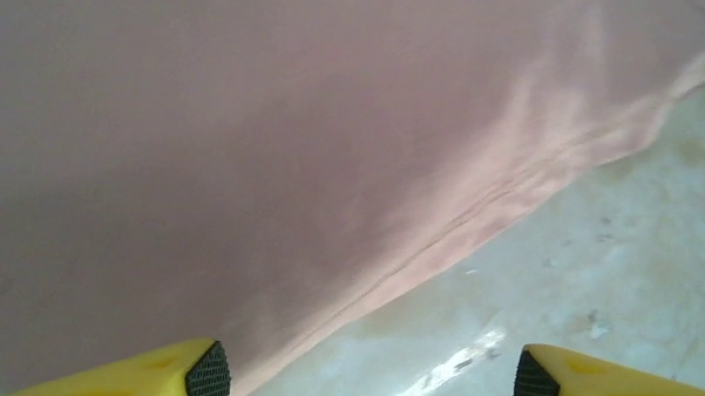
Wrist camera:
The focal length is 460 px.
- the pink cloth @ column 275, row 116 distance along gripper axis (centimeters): 11.6
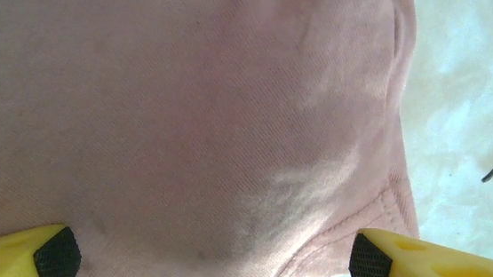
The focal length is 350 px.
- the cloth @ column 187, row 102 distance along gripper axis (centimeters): 2.0
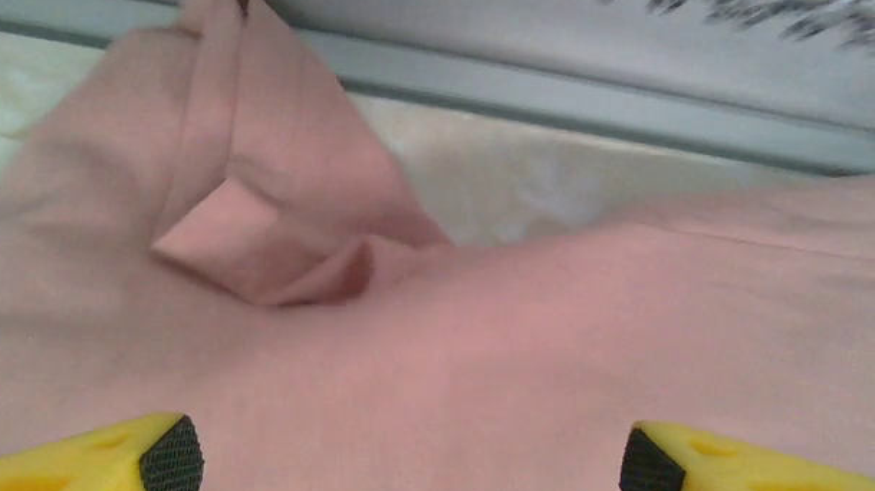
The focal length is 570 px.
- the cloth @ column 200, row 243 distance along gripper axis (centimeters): 12.7
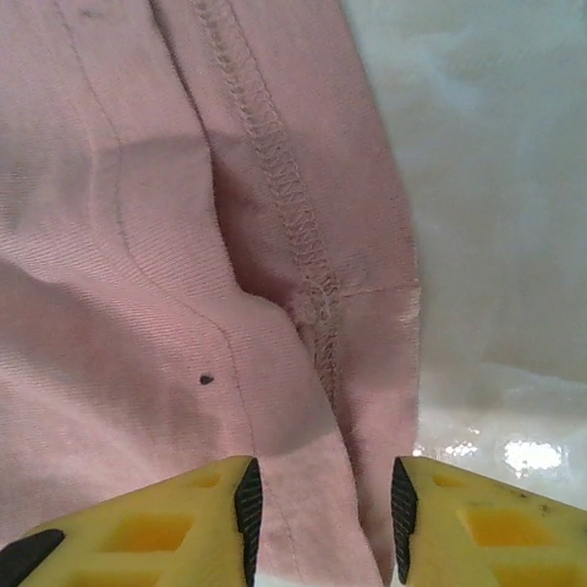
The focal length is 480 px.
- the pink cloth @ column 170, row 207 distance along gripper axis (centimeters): 2.5
